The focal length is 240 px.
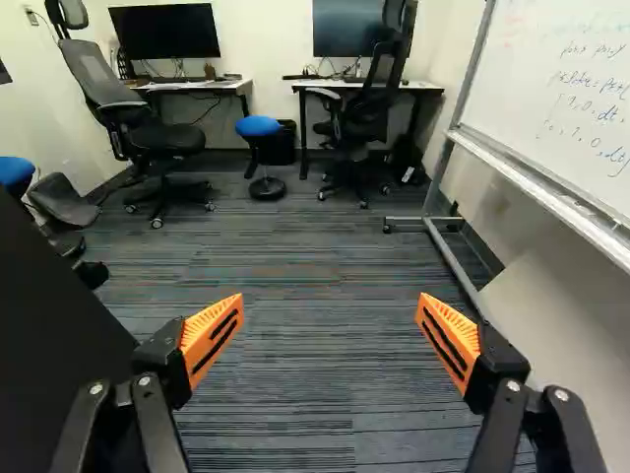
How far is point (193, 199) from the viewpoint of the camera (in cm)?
187.3

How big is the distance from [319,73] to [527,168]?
6.925 ft

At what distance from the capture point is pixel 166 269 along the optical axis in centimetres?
136.3

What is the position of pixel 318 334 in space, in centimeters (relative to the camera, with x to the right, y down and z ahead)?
(-2.5, 40.3, 107.2)

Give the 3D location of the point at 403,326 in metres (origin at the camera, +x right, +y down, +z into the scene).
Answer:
(0.375, 0.378, 1.104)

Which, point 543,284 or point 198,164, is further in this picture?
point 198,164

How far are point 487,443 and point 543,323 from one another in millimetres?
1117

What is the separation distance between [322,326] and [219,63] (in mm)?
2557

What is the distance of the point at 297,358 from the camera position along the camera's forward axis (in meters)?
0.989

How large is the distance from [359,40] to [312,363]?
239.3cm

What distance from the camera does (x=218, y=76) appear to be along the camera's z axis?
2.246m

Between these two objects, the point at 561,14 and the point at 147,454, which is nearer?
the point at 147,454

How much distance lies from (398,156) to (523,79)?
5.408ft

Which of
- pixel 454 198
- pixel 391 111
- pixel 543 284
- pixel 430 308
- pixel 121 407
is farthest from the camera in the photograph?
pixel 391 111

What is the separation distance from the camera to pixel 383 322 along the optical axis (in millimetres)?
1119

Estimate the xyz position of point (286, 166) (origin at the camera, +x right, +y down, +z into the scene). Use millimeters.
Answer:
(-402, -878, 2547)

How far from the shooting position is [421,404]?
0.860 m

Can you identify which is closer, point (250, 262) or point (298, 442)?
point (298, 442)

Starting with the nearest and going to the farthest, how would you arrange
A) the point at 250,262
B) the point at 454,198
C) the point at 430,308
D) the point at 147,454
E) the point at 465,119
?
the point at 147,454 < the point at 430,308 < the point at 465,119 < the point at 250,262 < the point at 454,198

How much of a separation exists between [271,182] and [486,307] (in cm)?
178.3

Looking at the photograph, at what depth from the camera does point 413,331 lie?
1085 mm

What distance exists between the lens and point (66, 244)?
54.02 inches

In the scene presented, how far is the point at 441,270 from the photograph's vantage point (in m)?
1.386
